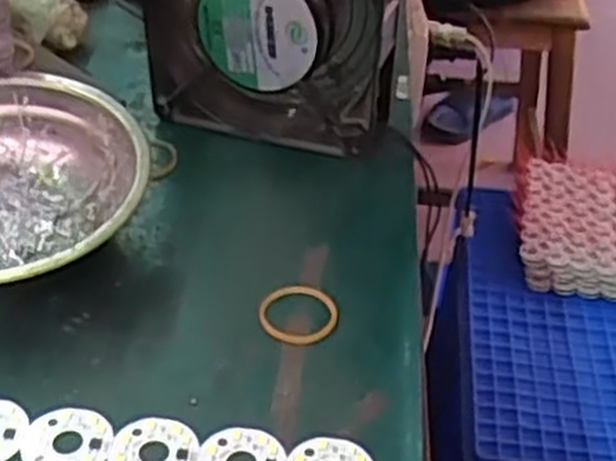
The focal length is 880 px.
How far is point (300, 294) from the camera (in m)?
0.360
